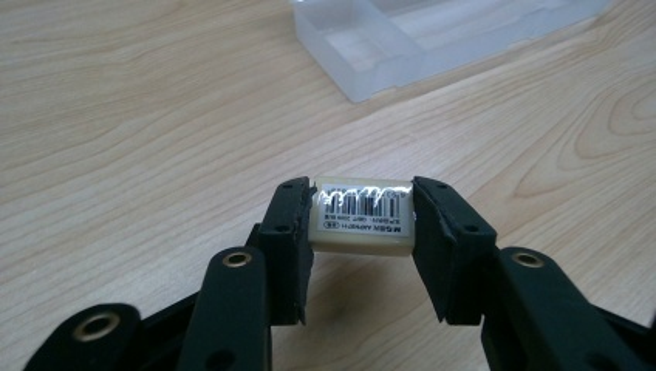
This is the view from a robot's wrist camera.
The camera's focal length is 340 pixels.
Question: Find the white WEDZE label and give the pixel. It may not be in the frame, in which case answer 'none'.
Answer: none

